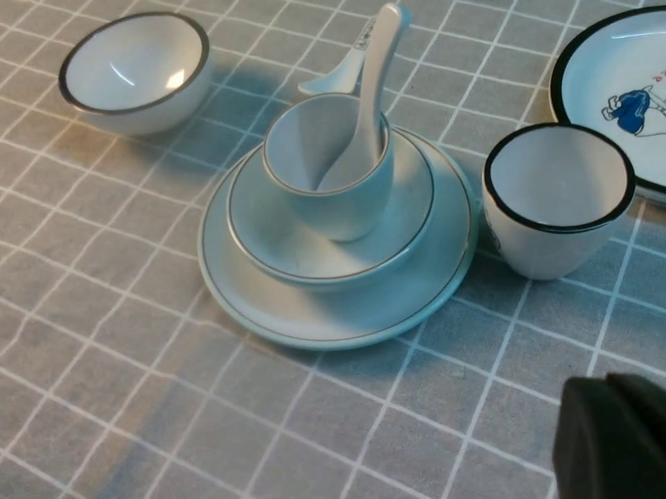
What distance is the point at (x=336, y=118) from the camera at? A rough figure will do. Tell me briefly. About 37cm from the camera.
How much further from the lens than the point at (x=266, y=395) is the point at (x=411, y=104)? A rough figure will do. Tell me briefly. I'd say 11cm.
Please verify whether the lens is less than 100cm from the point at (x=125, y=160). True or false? True
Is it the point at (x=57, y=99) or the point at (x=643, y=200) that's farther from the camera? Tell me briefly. The point at (x=57, y=99), I'd say.
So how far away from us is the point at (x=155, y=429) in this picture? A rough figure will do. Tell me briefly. I'd say 37cm.
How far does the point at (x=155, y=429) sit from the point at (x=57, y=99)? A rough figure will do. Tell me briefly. My estimate is 30cm.
